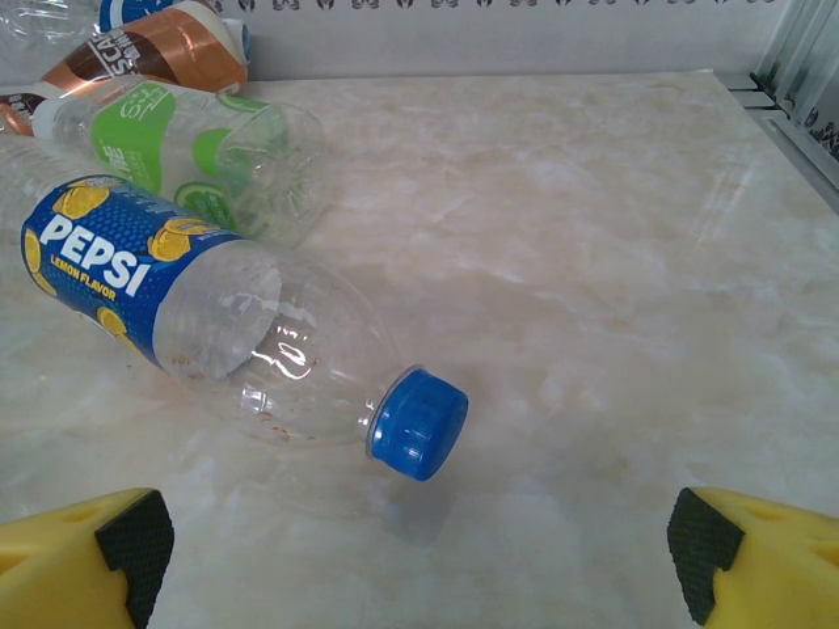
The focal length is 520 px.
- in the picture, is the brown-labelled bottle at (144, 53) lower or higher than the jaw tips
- The brown-labelled bottle at (144, 53) is higher in the picture.
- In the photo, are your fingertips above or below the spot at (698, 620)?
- The fingertips appear above the spot at (698, 620) in the photo.
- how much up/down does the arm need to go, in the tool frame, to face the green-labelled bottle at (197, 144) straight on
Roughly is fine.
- Offset is 44 mm up.
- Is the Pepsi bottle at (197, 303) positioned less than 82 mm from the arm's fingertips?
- no
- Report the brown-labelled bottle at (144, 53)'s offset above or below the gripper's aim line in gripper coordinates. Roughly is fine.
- Shift 83 mm up.
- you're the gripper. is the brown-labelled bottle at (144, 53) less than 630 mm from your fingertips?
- yes
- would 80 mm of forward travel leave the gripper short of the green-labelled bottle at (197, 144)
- yes
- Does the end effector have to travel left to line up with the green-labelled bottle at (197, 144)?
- yes
